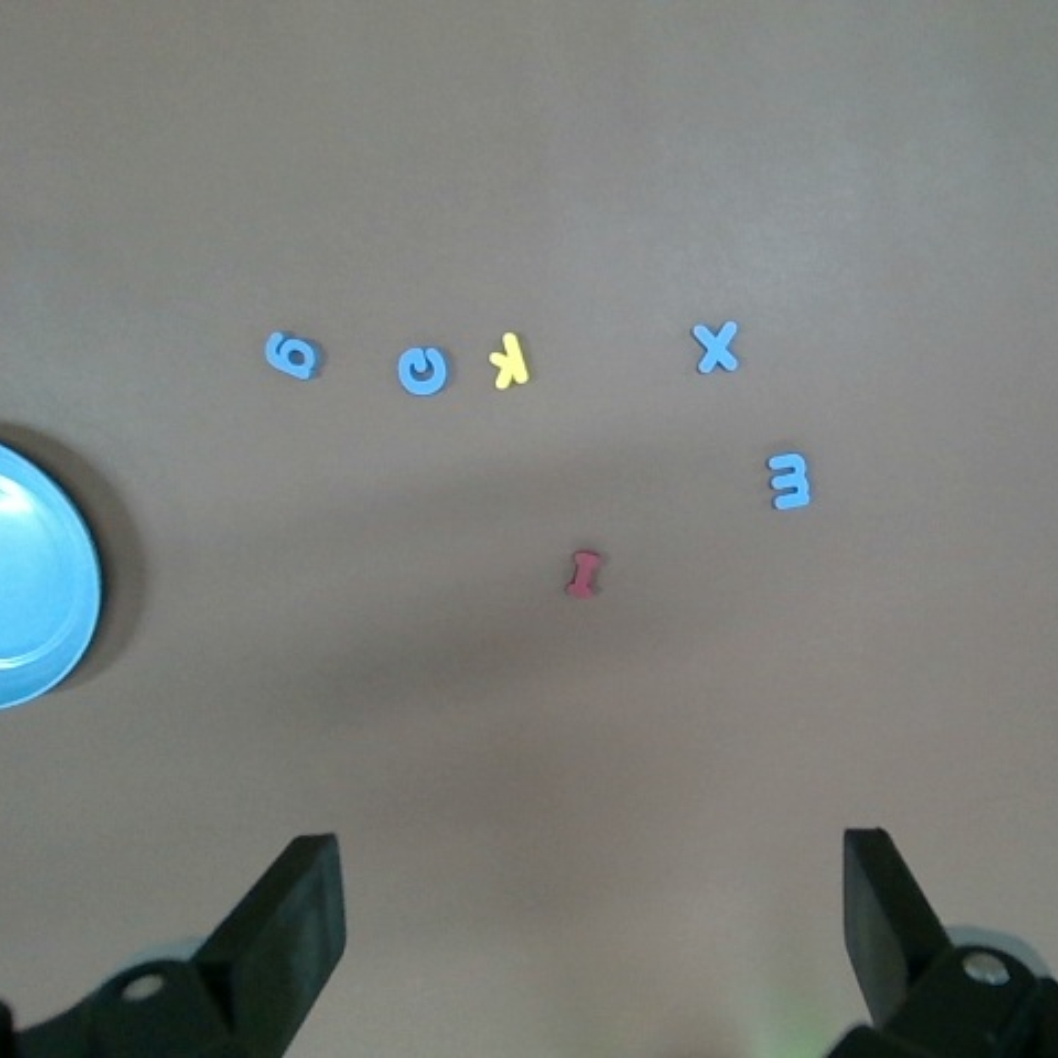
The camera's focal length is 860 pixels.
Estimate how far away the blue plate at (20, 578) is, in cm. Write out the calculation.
True span ≈ 17.2 cm
Edges: (20, 457), (20, 702)
Span in pixels = 702 - 457 = 245 px
Distance from the camera = focal length · true span / span in pixels = 860 · 17.2 / 245 = 60.4 cm
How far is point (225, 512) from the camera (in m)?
0.587
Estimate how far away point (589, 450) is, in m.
0.579
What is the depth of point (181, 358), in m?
0.565
